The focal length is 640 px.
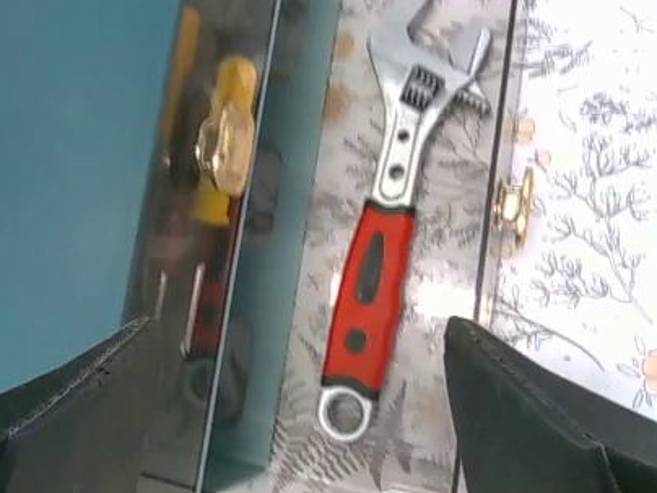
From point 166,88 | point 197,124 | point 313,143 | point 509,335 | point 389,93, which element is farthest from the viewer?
point 313,143

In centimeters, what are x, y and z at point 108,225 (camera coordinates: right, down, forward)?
(-8.6, -0.8, 24.6)

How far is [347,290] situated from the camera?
355 mm

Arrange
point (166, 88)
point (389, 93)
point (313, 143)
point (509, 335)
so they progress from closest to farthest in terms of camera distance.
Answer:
point (166, 88)
point (509, 335)
point (389, 93)
point (313, 143)

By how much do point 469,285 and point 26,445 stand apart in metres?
0.299

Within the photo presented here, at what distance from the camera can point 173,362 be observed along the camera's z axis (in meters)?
0.274

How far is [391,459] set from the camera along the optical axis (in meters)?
0.355

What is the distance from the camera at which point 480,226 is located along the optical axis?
357 millimetres

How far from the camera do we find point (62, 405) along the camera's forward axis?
0.091 metres

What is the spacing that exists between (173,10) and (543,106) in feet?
0.682

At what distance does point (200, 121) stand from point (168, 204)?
40 mm

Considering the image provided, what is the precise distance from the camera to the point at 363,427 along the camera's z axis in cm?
34.7

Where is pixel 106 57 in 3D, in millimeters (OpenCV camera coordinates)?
(-91, -78, 259)

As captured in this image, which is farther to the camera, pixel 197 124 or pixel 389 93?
pixel 389 93

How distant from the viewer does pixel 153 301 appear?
258 mm

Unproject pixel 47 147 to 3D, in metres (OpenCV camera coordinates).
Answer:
(-0.118, -0.042, 0.263)

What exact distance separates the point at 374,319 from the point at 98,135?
6.78 inches

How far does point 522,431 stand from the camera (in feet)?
0.319

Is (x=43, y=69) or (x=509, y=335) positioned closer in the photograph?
(x=43, y=69)

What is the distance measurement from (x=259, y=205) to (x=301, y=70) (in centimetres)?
9.0

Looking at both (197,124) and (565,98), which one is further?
(565,98)

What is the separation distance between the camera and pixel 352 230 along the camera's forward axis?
38.2cm

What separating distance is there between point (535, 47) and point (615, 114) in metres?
0.058
